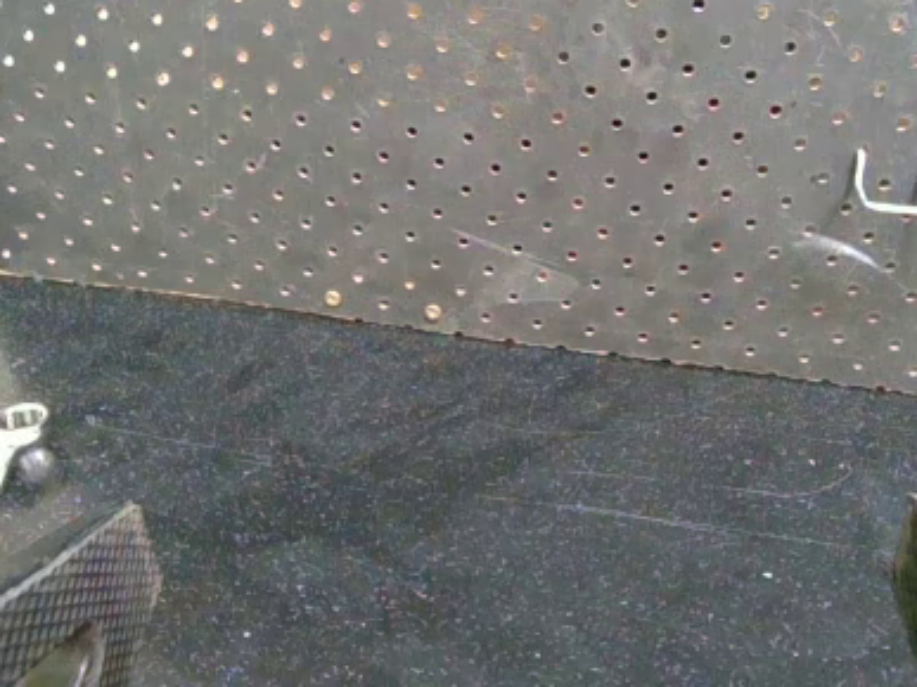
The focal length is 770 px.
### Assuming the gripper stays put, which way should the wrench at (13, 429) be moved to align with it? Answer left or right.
right

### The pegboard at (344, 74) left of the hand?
Yes

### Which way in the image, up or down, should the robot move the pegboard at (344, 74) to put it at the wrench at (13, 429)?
down

